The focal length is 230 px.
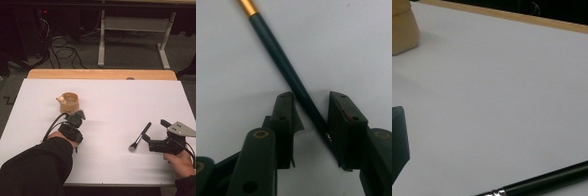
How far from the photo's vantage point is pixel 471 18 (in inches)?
18.53

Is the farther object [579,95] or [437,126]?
[579,95]

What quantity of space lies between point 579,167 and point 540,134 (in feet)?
0.171

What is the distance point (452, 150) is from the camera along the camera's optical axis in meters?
0.197

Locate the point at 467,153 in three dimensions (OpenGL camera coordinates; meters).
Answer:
(-0.018, -0.046, -0.193)

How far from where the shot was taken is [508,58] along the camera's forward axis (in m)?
0.324

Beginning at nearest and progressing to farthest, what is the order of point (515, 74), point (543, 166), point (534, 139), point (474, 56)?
point (543, 166) → point (534, 139) → point (515, 74) → point (474, 56)

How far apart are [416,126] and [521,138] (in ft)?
0.331

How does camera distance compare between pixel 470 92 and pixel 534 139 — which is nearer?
pixel 534 139

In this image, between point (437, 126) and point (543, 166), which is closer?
point (543, 166)

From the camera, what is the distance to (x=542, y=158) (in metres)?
0.184

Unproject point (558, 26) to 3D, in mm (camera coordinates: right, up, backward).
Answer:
(135, 141, -456)

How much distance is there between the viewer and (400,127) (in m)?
0.083

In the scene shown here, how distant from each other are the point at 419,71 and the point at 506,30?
7.00 inches

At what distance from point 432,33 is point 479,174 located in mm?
310

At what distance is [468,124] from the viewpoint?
221 millimetres

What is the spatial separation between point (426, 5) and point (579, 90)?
0.450m

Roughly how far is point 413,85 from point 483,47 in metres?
0.125

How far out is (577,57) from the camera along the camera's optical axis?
31.6cm

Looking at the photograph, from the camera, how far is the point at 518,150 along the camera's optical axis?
0.630 feet

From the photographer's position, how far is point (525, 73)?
29.0 cm

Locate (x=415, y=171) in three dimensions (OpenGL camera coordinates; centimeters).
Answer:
(-5.8, -5.8, -18.1)

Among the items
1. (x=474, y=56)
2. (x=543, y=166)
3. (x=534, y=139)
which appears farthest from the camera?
(x=474, y=56)
